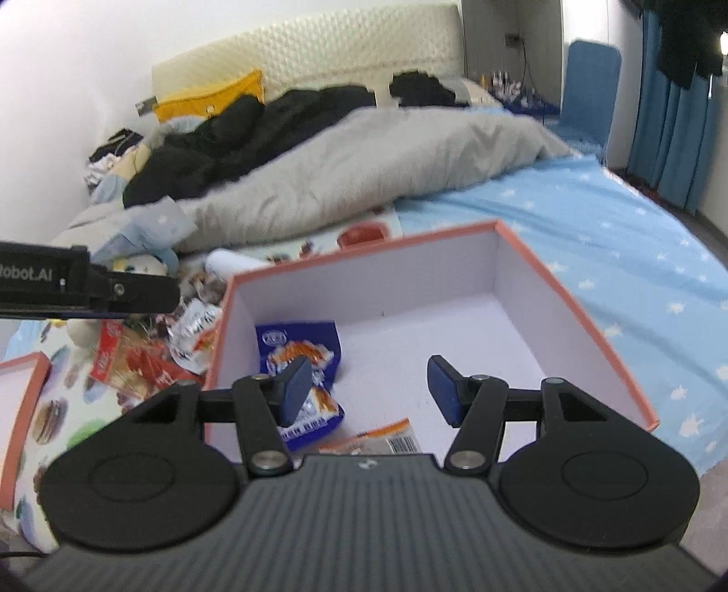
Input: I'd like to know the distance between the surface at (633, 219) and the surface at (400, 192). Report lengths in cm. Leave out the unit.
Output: 50.4
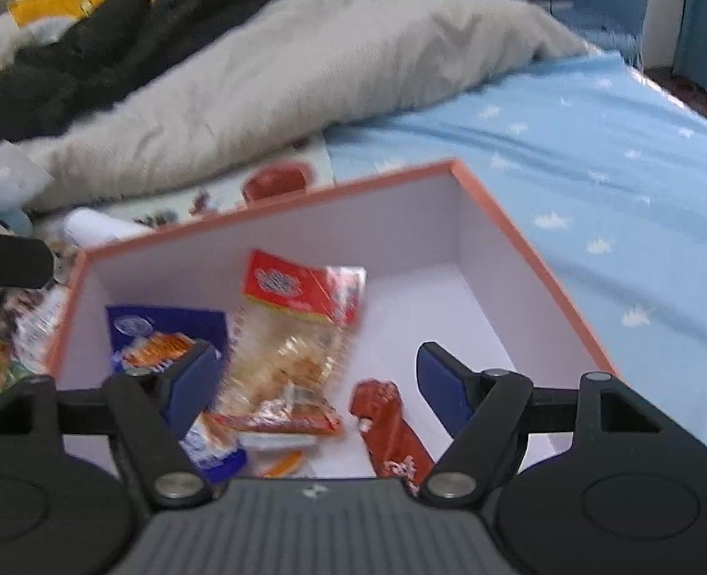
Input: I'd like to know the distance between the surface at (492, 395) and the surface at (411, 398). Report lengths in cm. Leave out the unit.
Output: 27.1
